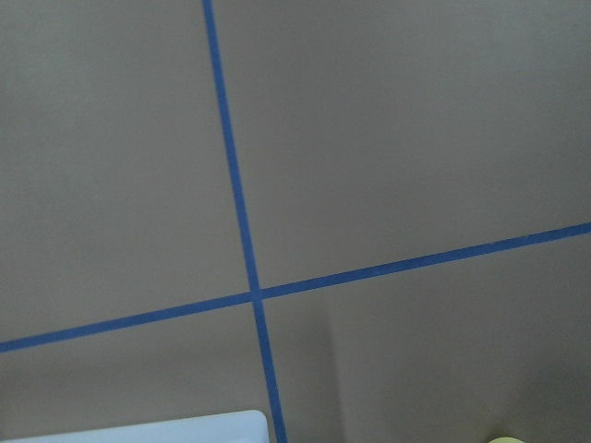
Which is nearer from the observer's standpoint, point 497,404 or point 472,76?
point 497,404

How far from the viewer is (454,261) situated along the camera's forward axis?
1.364 feet

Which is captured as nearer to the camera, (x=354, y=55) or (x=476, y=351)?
(x=476, y=351)

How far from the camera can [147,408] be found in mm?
416

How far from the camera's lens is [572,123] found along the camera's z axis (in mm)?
423

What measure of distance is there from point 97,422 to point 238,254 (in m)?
0.213

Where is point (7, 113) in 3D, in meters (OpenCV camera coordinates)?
(-0.303, -0.117, 0.449)

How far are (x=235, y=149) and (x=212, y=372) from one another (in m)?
0.221

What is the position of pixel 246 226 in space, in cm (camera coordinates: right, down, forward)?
(-5.0, 0.3, 42.8)

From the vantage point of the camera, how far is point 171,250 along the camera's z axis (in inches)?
16.89

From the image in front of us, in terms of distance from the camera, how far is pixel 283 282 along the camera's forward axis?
16.59 inches

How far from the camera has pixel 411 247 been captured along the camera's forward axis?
419 millimetres

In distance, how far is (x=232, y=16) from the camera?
0.448 metres

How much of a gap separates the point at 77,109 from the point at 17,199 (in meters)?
0.112

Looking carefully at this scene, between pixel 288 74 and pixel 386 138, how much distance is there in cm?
12.0

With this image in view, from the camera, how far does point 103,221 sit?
0.435m

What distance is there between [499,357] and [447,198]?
0.158m

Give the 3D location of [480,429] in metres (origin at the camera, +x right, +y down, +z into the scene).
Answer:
(0.173, 0.192, 0.401)

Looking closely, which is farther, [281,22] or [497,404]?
[281,22]

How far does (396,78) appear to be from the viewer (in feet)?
1.425
